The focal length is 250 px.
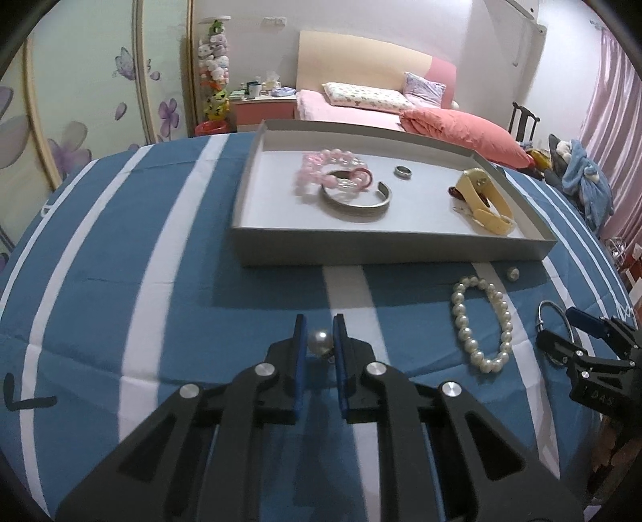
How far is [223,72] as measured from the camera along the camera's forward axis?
4.411ft

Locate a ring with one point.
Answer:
(402, 172)

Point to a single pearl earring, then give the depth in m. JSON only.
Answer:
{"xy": [319, 341], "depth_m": 0.111}

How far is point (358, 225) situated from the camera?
0.653 feet

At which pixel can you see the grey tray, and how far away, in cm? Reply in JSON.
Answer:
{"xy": [393, 253], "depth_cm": 16.6}

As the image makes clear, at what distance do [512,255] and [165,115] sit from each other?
5.916 feet

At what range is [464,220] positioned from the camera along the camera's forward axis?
227mm

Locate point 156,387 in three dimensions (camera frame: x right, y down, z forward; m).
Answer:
(-0.090, 0.069, 0.101)

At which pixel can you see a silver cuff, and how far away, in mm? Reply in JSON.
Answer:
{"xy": [355, 209], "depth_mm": 202}

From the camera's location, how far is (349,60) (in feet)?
4.920

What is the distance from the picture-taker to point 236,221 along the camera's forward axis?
0.143 meters

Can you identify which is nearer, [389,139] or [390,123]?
[389,139]

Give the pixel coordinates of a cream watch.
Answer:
(487, 200)

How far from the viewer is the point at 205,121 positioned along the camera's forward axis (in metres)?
1.665

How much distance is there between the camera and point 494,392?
115 millimetres

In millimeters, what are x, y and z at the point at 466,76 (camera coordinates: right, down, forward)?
(1476, -1875, 1616)

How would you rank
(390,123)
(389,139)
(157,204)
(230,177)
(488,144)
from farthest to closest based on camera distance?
(390,123) → (488,144) → (389,139) → (230,177) → (157,204)

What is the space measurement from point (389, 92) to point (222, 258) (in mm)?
2135

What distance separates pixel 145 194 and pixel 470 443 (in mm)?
304

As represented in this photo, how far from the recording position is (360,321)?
14.5 centimetres

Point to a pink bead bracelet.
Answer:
(332, 169)

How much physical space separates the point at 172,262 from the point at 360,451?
170 millimetres

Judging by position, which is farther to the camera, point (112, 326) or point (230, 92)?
point (230, 92)
